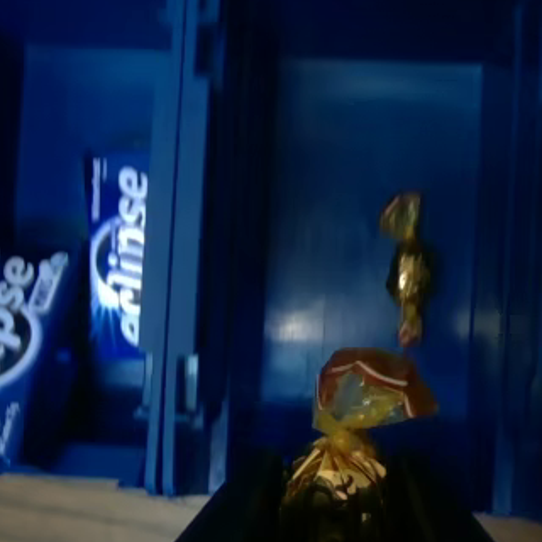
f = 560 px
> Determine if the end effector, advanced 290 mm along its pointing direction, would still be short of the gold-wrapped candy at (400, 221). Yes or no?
No
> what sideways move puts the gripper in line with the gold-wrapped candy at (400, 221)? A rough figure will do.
2 cm right
